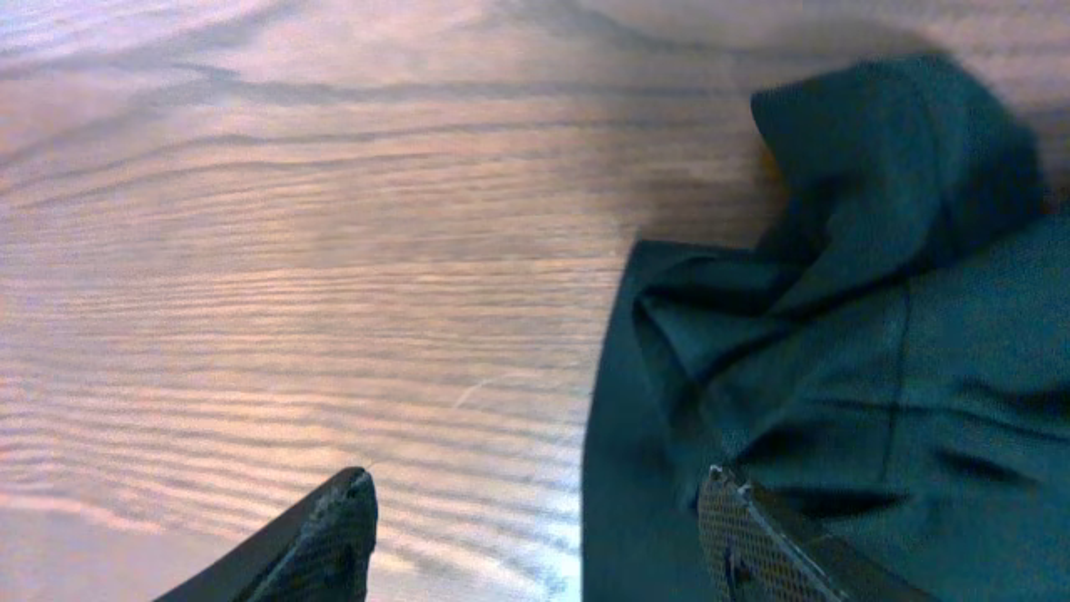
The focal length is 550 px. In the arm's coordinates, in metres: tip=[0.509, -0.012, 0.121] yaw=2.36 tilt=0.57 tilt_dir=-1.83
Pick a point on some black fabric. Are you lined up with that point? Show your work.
Black fabric: pixel (930, 415)
Spot straight below the gripper: (633, 398)
Gap right in the image ≈ 0.098 m
Gap up in the image ≈ 0.001 m
Image right, in the arm's axes = (cos(yaw), sin(yaw)) = (cos(2.36), sin(2.36)) = (-0.710, 0.704)
Image up, in the arm's axes = (-sin(yaw), cos(yaw)) = (-0.704, -0.710)
Move = gap right × image right + gap up × image up = 0.098 × (-0.710, 0.704) + 0.001 × (-0.704, -0.710) = (-0.070, 0.068) m
Goal = tip + move = (0.509, -0.012) + (-0.070, 0.068) = (0.439, 0.056) m
Distance to move = √((-0.070)² + 0.068²) = 0.098 m
Lined up (within 0.02 m)? 0.098 ≥ 0.02, so no
